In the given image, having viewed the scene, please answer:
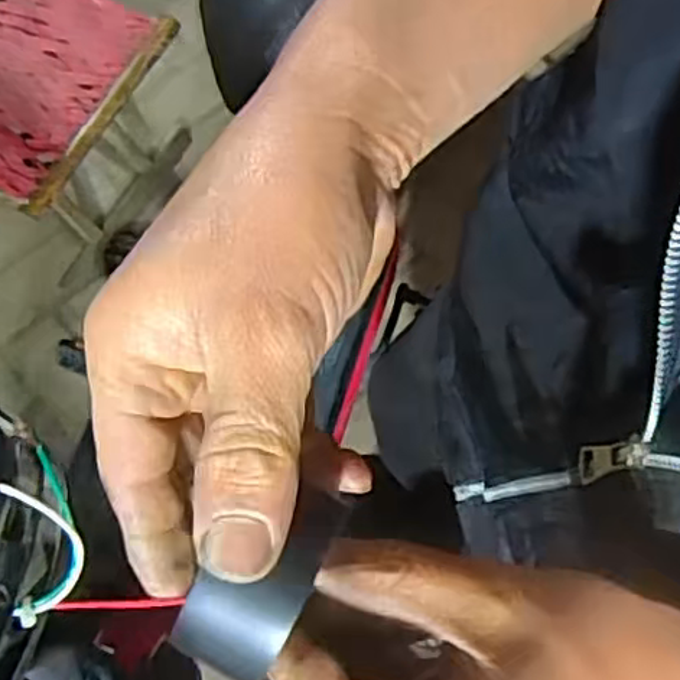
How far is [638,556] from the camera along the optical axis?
1.013 ft

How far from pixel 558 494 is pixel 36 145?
2.807ft

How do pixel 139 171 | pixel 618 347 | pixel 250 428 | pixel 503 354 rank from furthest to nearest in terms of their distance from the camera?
1. pixel 139 171
2. pixel 503 354
3. pixel 618 347
4. pixel 250 428

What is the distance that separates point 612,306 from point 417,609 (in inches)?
5.36

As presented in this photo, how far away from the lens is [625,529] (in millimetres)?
317

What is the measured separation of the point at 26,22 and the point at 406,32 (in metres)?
0.962

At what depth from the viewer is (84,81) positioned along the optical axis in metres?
1.032

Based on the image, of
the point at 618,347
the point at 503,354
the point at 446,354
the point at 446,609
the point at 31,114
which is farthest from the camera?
the point at 31,114

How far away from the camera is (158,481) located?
0.233 meters

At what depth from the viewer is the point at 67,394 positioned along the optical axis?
1203 mm

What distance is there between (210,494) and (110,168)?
1.174m

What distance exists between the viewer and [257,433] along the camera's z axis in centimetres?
19.2

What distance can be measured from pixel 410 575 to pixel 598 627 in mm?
51

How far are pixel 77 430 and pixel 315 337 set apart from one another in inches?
41.56

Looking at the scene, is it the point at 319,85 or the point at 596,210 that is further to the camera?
the point at 596,210

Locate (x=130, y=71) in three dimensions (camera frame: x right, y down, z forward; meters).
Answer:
(-0.258, -0.331, 1.036)

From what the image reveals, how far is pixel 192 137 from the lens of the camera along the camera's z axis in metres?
1.305

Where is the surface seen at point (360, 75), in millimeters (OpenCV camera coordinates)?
(5, -68, 223)

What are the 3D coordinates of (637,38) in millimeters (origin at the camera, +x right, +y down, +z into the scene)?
(91, -93, 274)

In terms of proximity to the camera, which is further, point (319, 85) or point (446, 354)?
point (446, 354)

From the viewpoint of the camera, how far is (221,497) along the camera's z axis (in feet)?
0.634

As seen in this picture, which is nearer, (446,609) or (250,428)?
(250,428)

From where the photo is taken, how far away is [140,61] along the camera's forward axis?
1035 millimetres
